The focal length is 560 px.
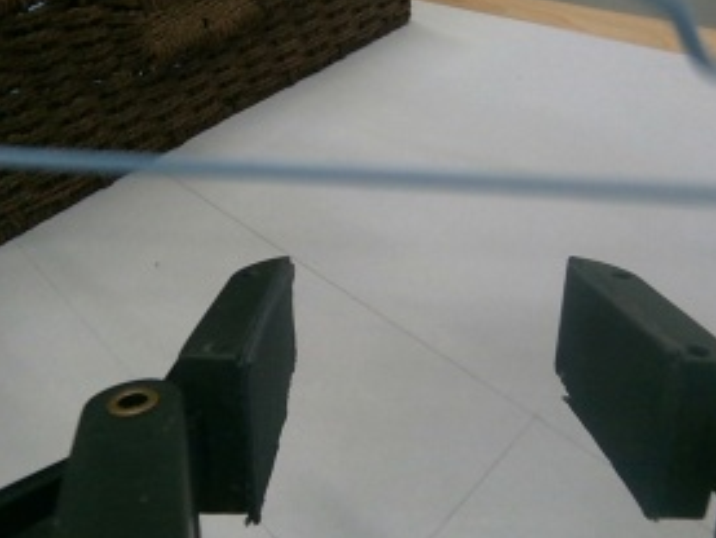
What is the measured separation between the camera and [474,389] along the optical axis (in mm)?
212

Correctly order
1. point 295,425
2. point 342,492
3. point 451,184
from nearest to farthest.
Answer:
1. point 342,492
2. point 295,425
3. point 451,184

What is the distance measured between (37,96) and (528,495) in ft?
1.012

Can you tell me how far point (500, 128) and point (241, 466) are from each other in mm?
307

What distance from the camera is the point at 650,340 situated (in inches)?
2.95

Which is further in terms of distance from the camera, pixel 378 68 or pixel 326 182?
pixel 378 68

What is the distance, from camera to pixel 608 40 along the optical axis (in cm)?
40.5

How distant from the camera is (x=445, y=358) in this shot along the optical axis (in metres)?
0.224

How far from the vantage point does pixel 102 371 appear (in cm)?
24.5

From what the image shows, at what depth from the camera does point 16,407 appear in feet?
0.779

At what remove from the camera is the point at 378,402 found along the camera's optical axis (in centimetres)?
21.4

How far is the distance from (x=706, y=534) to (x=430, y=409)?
94 millimetres

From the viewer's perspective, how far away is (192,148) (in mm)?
372

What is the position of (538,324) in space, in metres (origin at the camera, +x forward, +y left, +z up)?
(0.230, -0.075, -0.023)

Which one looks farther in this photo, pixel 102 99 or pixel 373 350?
pixel 102 99

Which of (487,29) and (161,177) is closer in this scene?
(161,177)

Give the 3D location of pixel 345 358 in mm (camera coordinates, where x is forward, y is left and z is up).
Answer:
(232, 5, -37)

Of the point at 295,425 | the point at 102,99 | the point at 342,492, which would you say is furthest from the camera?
the point at 102,99

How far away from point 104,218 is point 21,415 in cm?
13.0

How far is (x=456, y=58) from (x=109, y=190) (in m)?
0.259

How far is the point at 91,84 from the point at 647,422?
1.106 feet

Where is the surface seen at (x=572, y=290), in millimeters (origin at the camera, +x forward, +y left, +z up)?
(97, -38, -4)

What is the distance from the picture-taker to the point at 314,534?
7.14 inches
